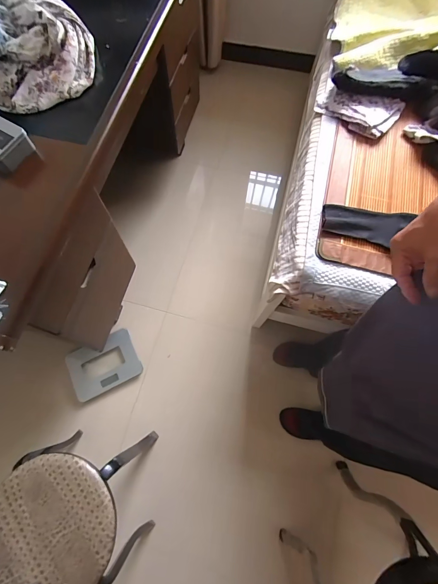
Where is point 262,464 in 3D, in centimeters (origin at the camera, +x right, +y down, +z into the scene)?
(20.0, 83.8, 143.3)

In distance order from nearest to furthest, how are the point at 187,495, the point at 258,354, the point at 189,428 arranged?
the point at 187,495, the point at 189,428, the point at 258,354

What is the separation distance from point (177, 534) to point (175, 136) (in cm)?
171.0

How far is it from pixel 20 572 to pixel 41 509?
11.5cm

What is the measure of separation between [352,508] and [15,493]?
1.276m

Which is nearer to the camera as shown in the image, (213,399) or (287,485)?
(287,485)

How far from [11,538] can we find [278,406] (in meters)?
1.278

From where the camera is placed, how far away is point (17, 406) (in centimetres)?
150.2

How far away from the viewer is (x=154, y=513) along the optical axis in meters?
1.180

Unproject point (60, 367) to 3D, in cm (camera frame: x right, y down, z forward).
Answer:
(-92.3, 44.1, 164.1)

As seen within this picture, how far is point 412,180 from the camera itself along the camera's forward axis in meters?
0.917

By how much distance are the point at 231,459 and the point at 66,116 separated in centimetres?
155.8

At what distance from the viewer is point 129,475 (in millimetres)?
1264

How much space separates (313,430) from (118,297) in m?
0.906

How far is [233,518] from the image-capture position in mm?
1233

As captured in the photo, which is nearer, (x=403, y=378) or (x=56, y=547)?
(x=403, y=378)

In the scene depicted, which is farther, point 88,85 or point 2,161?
point 88,85

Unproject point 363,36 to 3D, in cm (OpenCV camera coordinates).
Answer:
(50.7, -90.6, 109.1)

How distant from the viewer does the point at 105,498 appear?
0.653m

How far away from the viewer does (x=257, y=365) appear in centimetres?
174.0

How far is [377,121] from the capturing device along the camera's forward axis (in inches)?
38.40

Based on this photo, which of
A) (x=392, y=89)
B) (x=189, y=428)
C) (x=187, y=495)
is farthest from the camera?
(x=189, y=428)

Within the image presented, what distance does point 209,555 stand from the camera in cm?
110.4
